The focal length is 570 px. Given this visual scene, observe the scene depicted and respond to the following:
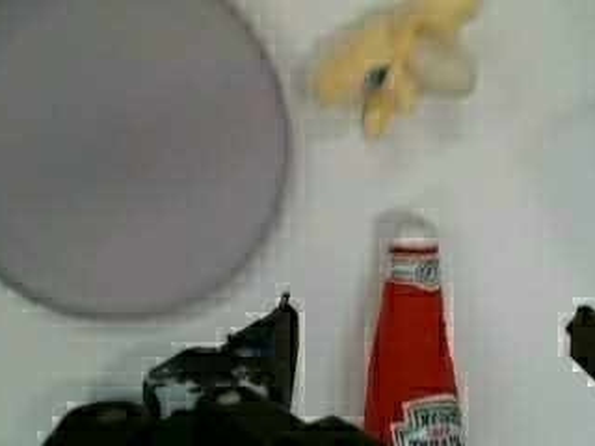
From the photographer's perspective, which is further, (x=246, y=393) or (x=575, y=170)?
(x=575, y=170)

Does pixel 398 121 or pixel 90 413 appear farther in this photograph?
pixel 398 121

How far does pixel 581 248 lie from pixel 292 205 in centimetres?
19.7

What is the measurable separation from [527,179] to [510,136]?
0.102 ft

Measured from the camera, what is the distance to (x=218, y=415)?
97 mm

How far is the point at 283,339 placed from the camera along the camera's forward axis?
13.2 cm

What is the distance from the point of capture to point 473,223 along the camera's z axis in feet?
1.259

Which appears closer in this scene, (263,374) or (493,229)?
(263,374)

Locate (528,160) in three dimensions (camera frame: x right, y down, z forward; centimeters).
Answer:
(15.7, -4.2, 38.3)

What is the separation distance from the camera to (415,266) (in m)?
0.356

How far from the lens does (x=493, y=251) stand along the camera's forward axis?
1.256 feet

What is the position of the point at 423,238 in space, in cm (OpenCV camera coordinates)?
(8.5, 1.1, 38.3)

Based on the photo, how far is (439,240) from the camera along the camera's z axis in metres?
0.384

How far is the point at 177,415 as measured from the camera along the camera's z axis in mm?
101

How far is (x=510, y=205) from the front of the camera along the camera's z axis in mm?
383

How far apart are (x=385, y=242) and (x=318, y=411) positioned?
0.399 ft

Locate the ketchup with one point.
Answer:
(411, 363)

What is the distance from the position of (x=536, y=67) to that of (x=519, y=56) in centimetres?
1.4
